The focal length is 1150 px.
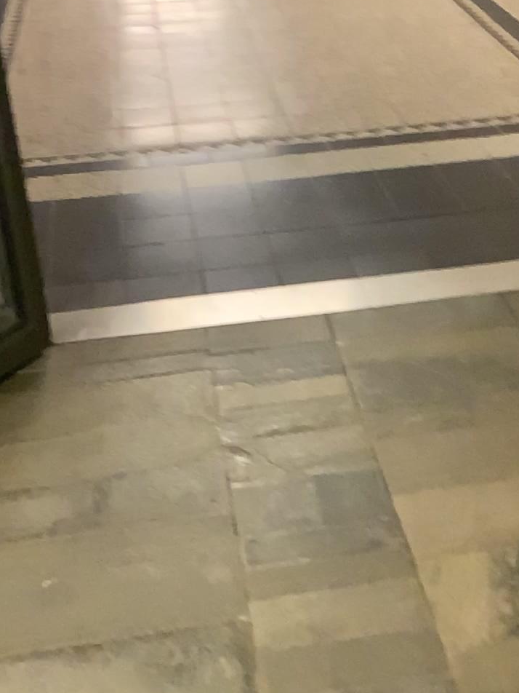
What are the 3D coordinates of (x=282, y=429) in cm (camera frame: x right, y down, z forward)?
(5, 18, 247)

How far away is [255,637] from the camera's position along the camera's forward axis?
194 cm

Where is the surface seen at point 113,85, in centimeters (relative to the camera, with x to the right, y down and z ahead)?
(-57, -102, 450)

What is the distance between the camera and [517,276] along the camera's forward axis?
9.86 feet

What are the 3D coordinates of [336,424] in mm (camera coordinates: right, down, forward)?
(166, 166, 2481)

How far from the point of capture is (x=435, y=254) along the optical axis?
3139 mm

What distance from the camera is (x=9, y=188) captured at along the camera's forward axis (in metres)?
2.54

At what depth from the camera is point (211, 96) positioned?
4.37 m

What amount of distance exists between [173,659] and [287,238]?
159cm

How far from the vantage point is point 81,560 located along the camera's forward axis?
2.15 m

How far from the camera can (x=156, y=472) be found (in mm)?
2370

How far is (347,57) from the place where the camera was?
462 centimetres

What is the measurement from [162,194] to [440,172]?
88cm

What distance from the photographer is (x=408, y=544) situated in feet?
6.93
